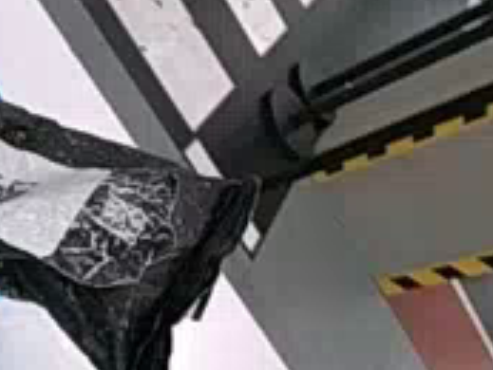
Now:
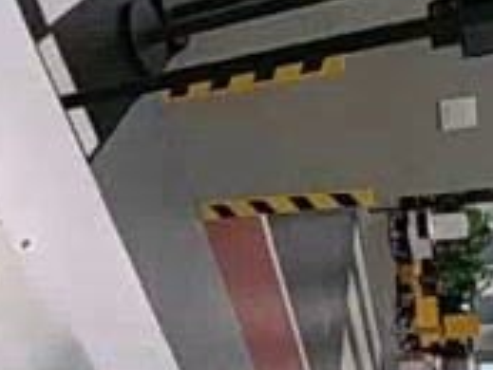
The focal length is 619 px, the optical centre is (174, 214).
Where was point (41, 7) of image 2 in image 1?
[183, 117]
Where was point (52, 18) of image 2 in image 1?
[195, 124]
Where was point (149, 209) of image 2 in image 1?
[324, 294]
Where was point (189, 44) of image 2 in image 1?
[336, 119]
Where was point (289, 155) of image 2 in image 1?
[469, 212]
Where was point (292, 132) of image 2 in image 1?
[467, 187]
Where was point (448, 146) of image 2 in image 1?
out of view
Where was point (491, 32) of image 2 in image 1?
out of view
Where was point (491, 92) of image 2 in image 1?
out of view
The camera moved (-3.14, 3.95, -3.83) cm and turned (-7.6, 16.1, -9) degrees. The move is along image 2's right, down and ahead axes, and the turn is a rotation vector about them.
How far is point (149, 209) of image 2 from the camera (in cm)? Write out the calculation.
Match in image 1: (324, 294)
Lens distortion: small
Corrected for the turn = (324, 294) rotated by (7.6, -16.1, 9) degrees = (140, 219)
Shift in y = 219 - 209 = 10 px
Pixels from centre = 219 - 214 = 5 px
Depth = (focal length · move down - pixels from centre · move ahead) / shift = (619 · 3.95 - 5 · (-3.83)) / 10 = (2445.05 - (-19.15)) / 10 = 2464.2 / 10 = 246.4 cm
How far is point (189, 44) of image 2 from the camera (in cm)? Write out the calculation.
Match in image 1: (336, 119)
Lens distortion: small
Corrected for the turn = (336, 119) rotated by (7.6, -16.1, 9) degrees = (180, 51)
Shift in x = 180 - 189 = -9 px, too small to triangulate
Depth by eye ≈ 288.0 cm
